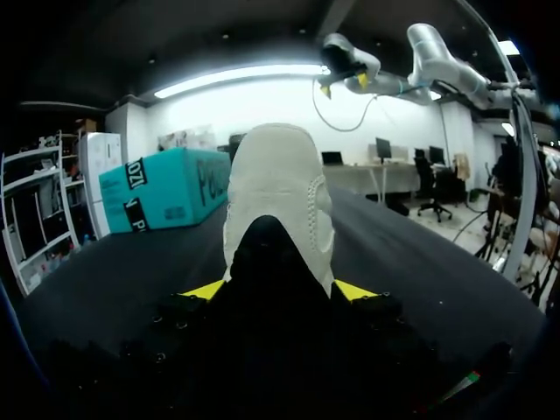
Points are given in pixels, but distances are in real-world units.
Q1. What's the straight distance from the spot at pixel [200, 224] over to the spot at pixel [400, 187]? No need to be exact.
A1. Approx. 397 cm

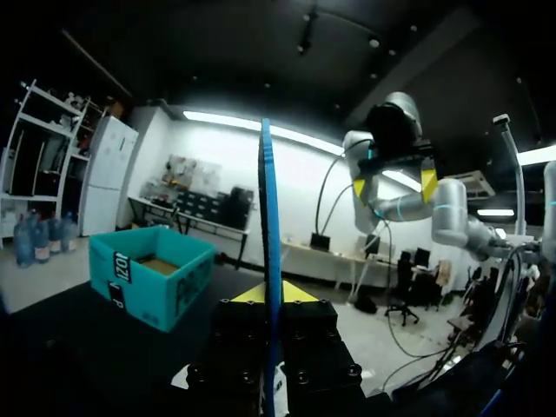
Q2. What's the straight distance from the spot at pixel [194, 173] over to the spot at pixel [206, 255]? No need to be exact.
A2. Approx. 296 cm

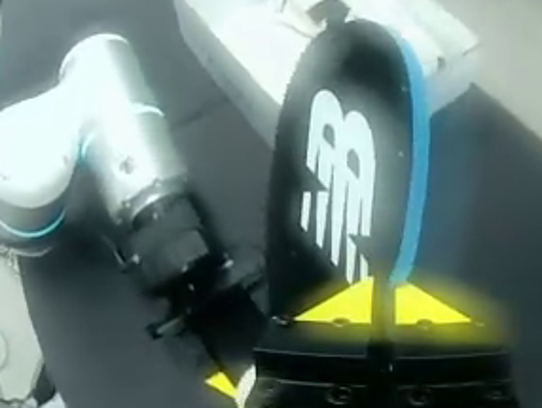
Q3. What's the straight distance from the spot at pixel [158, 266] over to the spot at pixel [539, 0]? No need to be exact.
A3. Approx. 256 cm

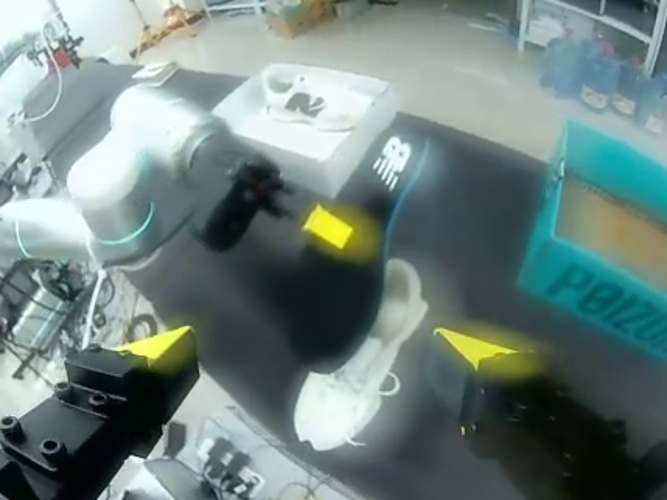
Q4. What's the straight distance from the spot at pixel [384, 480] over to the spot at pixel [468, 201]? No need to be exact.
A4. Approx. 50 cm

